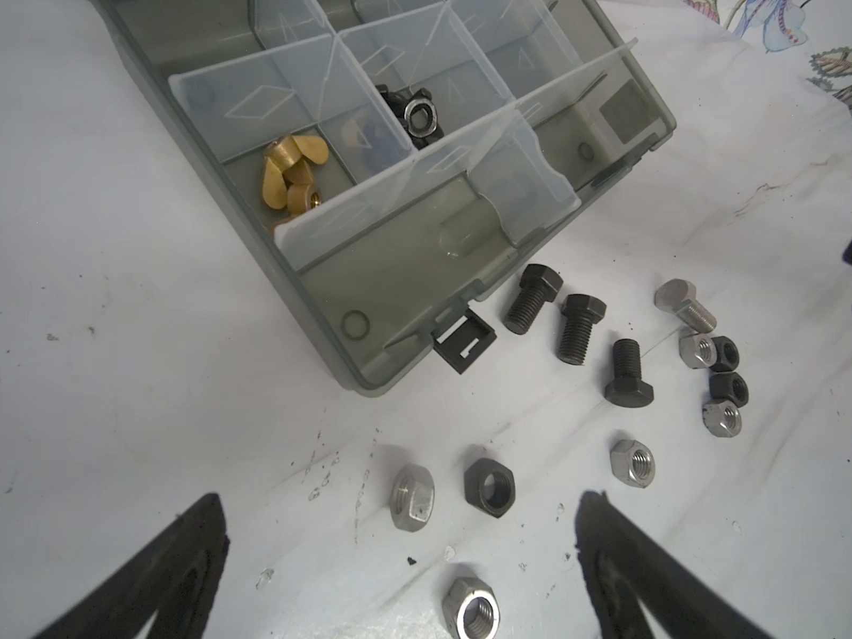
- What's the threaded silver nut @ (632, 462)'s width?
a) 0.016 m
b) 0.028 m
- b) 0.028 m
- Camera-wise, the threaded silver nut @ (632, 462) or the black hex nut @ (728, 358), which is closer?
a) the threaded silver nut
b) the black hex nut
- a) the threaded silver nut
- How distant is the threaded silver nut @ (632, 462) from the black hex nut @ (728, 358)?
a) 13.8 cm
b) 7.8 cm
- a) 13.8 cm
